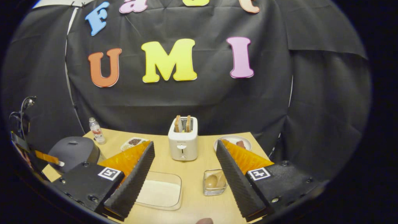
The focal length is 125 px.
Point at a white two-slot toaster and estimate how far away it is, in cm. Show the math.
Pixel: (183, 140)
Opposite edges: (168, 138), (197, 138)
Span in pixels = 197 - 168 = 29 px
Physical span ~ 11.6 cm
Depth = focal length * physical span / span in pixels = 125 * 11.6 / 29 = 50.0 cm
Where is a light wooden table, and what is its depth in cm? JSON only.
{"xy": [200, 169], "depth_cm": 45.4}
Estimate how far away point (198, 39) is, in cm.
76.3
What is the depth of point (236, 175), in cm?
7.0
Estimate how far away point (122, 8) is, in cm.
69.8
